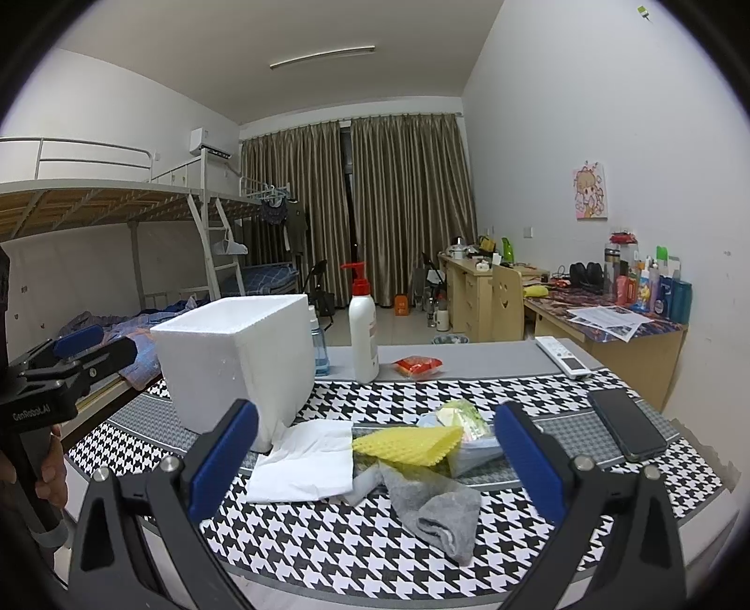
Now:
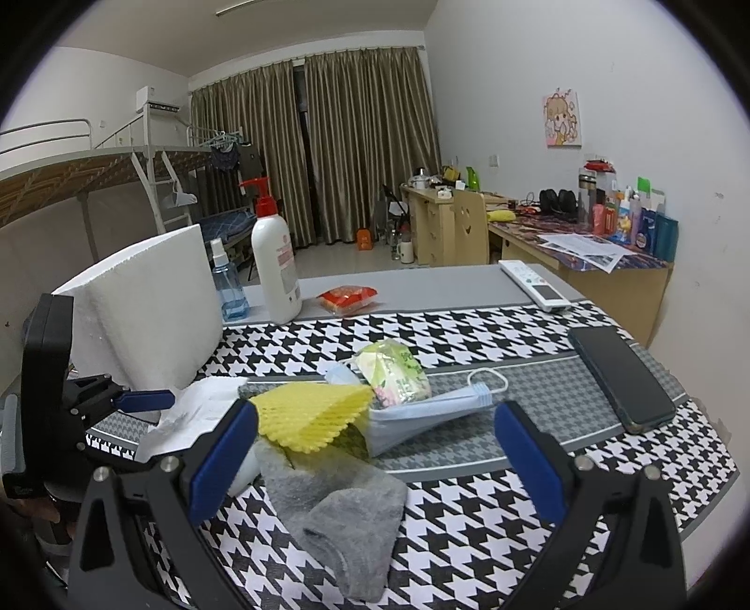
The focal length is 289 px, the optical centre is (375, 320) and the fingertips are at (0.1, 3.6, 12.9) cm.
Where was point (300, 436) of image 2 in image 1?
[426, 454]
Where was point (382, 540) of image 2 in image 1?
[471, 522]
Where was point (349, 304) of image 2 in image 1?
[422, 372]
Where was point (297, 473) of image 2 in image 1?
[413, 483]
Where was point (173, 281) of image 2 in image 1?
[289, 339]
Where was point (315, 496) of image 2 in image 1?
[421, 499]
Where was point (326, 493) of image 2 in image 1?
[429, 497]
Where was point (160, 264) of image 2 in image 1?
[283, 324]
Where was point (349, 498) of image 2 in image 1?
[447, 498]
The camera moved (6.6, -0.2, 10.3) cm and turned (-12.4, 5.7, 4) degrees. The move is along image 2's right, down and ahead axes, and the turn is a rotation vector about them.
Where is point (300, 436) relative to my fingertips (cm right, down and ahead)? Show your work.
In image 1: (426, 454)
Lens distortion: too large to triangulate
Depth by eye: about 14.2 cm
Right of the camera: about -4.0 cm
Down from the camera: about 6.2 cm
Offset = (right, down, depth) - fingertips = (-4.0, 6.2, 14.2) - (0.1, 3.6, 12.9) = (-4.1, 2.6, 1.3) cm
Between the fingers? no
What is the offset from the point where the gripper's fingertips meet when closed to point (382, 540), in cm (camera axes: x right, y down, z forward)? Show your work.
In image 1: (471, 522)
Lens distortion: too large to triangulate
Depth by eye: about 12.5 cm
Right of the camera: about 0.4 cm
Down from the camera: about 12.2 cm
Offset = (right, down, depth) - fingertips = (0.4, 12.2, 12.5) - (0.1, 3.6, 12.9) = (0.3, 8.6, -0.4) cm
Between the fingers? no
